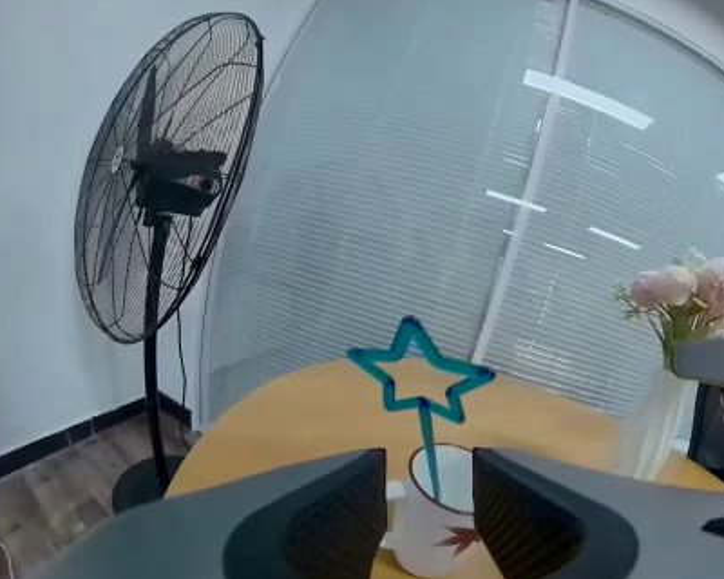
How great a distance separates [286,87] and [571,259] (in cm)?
129.8

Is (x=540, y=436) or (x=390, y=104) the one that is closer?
(x=540, y=436)

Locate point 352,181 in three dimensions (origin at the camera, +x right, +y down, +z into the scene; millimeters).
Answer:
(-44, -376, 956)

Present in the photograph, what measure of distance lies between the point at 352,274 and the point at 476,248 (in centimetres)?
42.7

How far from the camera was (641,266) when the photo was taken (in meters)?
0.613

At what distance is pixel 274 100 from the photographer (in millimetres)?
1080

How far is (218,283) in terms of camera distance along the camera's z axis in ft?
3.847

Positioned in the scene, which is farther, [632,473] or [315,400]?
[315,400]

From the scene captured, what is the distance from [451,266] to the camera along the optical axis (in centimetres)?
84.2

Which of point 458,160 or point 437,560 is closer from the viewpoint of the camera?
point 437,560

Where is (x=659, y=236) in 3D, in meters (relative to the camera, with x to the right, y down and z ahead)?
(0.997, -0.223, 0.584)

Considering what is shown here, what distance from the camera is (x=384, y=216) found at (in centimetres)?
91.7

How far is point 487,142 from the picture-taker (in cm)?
79.5

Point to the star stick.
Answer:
(428, 446)

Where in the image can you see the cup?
(431, 538)

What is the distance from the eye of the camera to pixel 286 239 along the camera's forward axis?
1047mm

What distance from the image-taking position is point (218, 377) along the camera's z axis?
3.924 ft

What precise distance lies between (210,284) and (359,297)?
2.265 feet

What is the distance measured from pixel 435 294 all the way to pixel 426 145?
0.509 m
